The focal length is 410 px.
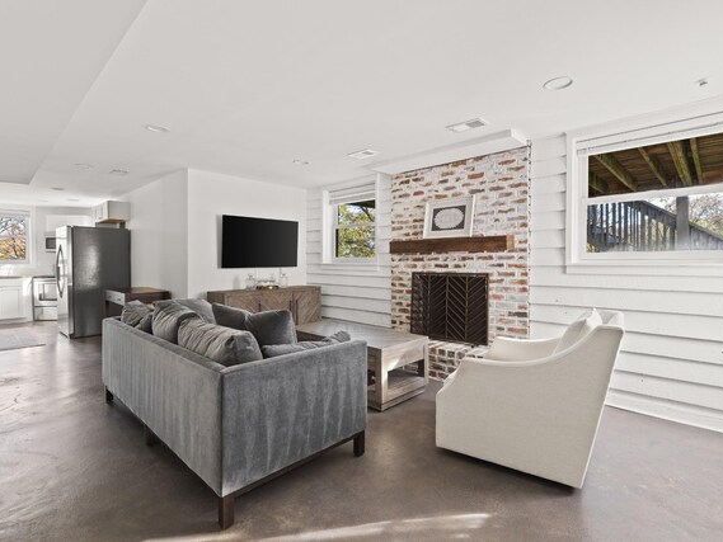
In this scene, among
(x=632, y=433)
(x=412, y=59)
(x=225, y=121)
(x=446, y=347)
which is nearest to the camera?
(x=412, y=59)

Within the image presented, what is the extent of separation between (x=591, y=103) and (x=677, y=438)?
246 cm

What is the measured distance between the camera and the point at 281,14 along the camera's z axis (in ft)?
6.49

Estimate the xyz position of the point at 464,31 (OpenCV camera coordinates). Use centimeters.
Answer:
(53, -125, 212)

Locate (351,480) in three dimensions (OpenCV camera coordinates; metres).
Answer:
(-0.06, 1.15, 2.24)

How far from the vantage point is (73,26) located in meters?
1.88

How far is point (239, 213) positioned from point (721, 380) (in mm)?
5277

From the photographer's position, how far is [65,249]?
6.24 meters

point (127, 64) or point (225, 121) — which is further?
point (225, 121)

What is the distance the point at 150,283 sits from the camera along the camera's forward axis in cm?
602

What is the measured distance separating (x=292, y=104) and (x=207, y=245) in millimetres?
2801

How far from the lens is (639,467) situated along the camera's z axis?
7.89 ft

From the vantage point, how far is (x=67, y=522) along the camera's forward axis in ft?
6.11

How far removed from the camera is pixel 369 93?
2.88 meters

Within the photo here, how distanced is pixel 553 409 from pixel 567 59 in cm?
200

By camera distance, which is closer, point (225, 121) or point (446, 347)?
point (225, 121)

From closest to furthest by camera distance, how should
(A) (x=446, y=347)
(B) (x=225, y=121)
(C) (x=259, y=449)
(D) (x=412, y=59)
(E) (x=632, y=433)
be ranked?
(C) (x=259, y=449)
(D) (x=412, y=59)
(E) (x=632, y=433)
(B) (x=225, y=121)
(A) (x=446, y=347)

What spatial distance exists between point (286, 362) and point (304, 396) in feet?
0.75

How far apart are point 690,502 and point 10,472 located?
3632mm

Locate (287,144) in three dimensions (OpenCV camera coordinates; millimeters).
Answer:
(-738, -1269, 4082)

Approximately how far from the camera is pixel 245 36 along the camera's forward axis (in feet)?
7.11

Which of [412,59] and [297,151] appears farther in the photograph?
[297,151]

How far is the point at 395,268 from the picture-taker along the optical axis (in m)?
5.06
